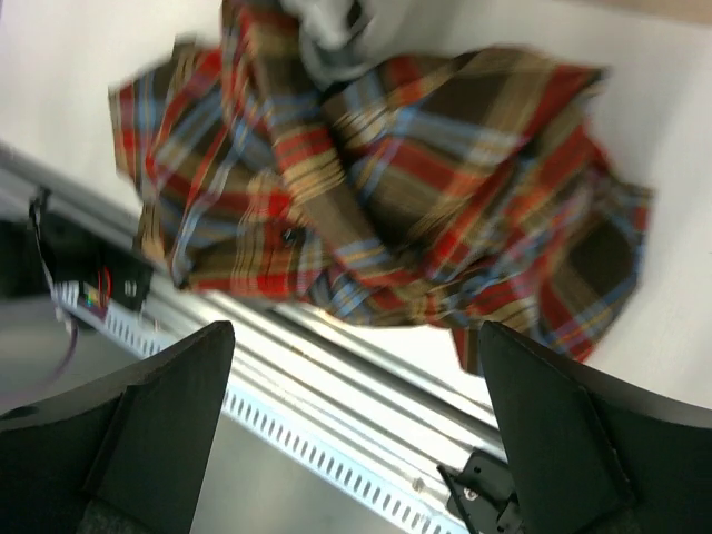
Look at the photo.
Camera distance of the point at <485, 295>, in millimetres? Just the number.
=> 280
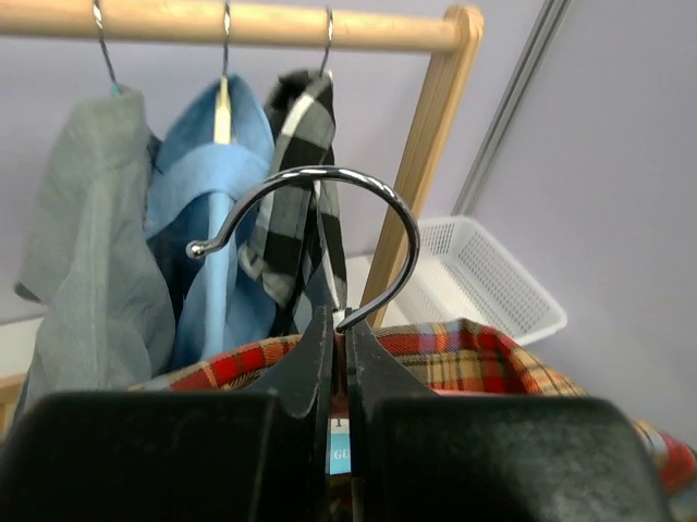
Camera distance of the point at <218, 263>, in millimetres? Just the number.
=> 275
